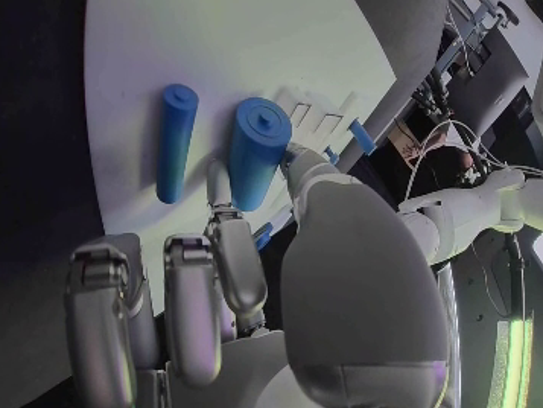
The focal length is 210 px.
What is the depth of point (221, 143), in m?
0.125
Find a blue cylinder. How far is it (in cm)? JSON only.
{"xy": [180, 102], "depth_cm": 6.9}
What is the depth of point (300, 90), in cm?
13.6
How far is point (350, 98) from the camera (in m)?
0.201
